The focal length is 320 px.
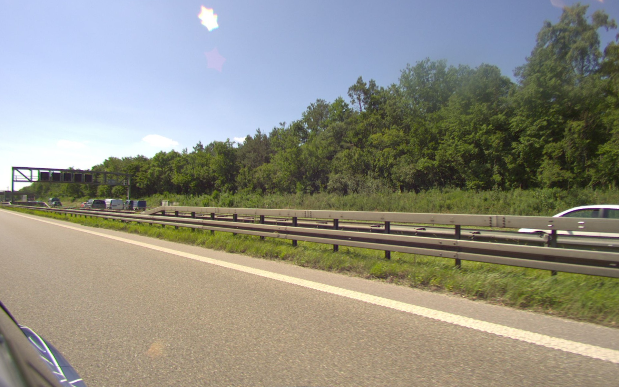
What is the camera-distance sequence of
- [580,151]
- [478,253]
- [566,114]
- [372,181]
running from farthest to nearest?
[372,181] > [566,114] > [580,151] > [478,253]

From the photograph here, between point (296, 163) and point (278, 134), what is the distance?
16346 mm

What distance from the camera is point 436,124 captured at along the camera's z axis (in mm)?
33439

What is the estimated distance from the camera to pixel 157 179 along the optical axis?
2946 inches

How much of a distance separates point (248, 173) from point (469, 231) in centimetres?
4829

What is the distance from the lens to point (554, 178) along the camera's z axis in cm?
2282

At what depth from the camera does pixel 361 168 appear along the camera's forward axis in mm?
39712

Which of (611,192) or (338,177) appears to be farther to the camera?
(338,177)

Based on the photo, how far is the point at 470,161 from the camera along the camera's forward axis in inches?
1274

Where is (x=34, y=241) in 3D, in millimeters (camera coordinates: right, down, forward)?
(-9584, 1701, 11386)

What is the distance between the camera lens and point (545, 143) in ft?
86.5

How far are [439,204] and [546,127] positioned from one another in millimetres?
11116

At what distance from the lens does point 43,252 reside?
913cm

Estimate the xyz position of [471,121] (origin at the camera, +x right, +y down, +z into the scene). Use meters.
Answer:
(15.35, -6.34, 29.53)

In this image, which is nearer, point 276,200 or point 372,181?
point 372,181

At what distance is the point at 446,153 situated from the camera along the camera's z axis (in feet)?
102

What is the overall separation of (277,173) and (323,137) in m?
9.23

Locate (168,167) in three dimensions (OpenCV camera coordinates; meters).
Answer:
(-30.99, -5.56, 72.96)

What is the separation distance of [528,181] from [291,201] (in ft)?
82.5

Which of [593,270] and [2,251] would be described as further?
[2,251]

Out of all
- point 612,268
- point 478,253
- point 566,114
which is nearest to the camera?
point 612,268

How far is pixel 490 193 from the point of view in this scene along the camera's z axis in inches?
1062

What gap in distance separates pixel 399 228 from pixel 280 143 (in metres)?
51.4
